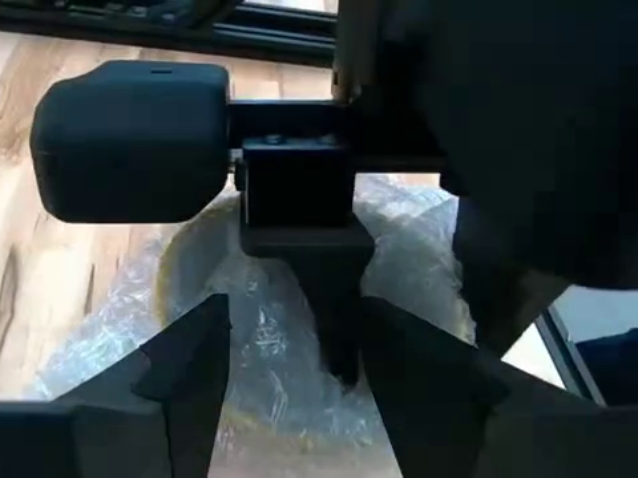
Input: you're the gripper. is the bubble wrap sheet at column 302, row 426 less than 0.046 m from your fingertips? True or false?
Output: true
